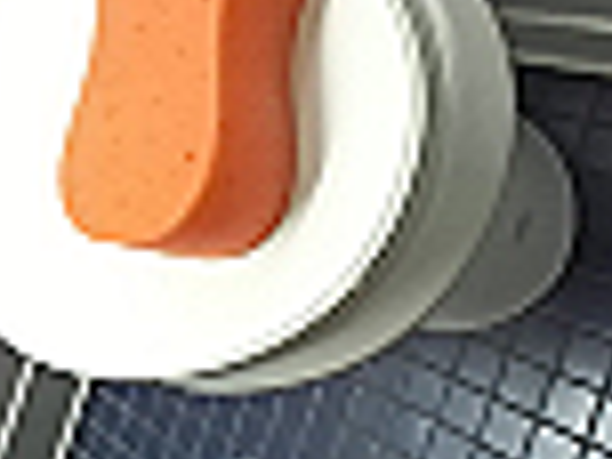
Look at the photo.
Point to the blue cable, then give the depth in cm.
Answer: This photo doesn't show any blue cable.
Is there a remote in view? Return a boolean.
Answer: False
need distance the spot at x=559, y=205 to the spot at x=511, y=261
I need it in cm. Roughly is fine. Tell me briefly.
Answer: Looks like 9 cm.
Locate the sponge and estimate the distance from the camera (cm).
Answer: x=197, y=36, 35 cm
